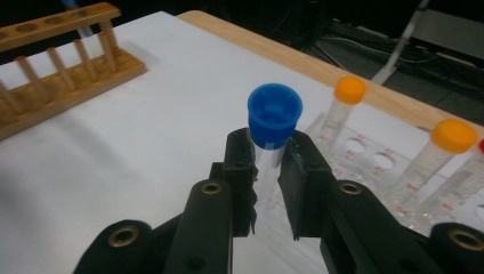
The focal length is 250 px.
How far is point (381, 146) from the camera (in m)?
0.21
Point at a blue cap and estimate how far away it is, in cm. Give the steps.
Pixel: (274, 104)
Endpoints: (249, 116), (299, 116)
Span in pixels = 299 - 249 = 50 px
Actual span ≈ 1.4 cm
Distance from the camera = focal length × actual span / span in pixels = 250 × 1.4 / 50 = 7.0 cm
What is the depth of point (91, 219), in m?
0.22
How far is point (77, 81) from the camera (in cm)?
33.5
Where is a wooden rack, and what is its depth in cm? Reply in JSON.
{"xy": [53, 94], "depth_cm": 31.6}
